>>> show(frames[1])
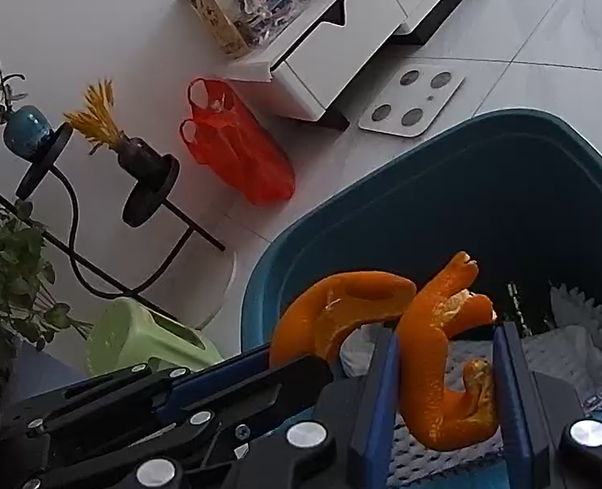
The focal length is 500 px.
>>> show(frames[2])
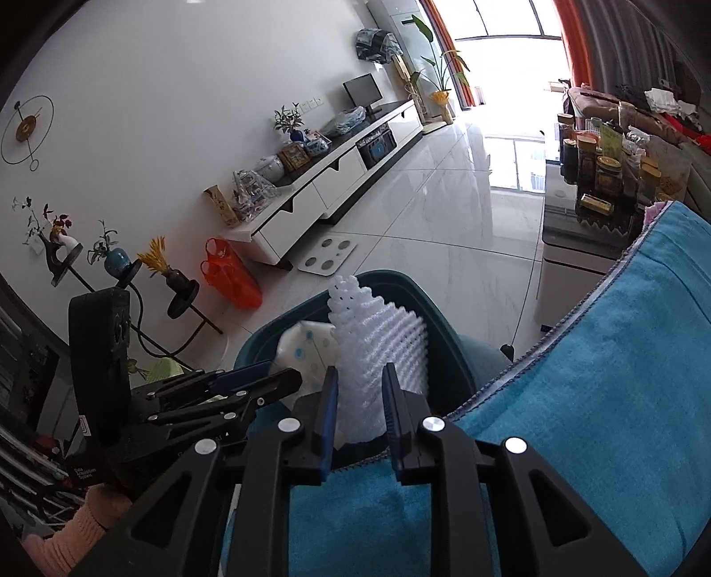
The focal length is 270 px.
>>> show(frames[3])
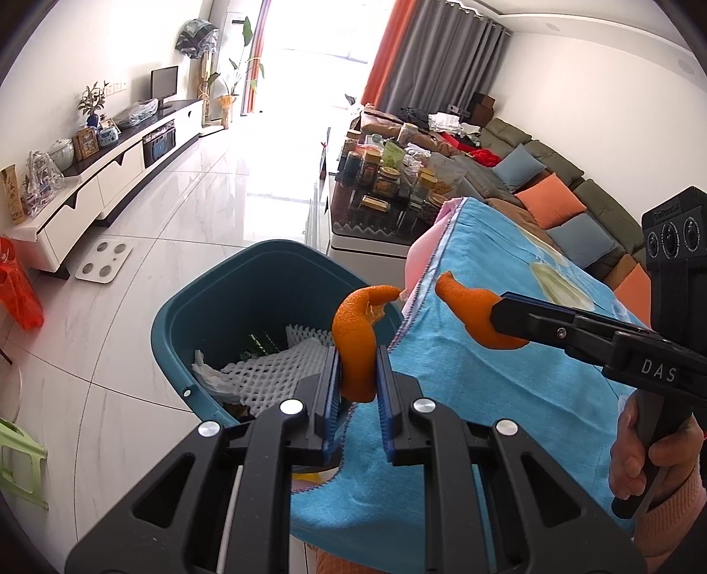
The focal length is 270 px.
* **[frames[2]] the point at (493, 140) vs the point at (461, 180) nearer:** The point at (461, 180)
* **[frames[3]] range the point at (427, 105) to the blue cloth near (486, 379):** 3.7 m
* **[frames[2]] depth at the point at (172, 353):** 1.3 m
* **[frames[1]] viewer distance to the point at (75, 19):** 1.3 m
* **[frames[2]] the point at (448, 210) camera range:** 1.4 m
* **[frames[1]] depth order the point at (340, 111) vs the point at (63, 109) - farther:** The point at (340, 111)
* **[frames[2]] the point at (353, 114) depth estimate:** 1.7 m
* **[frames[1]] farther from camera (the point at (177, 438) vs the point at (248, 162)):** The point at (248, 162)
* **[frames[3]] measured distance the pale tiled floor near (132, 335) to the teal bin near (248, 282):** 0.9 m
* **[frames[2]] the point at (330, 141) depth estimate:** 1.7 m
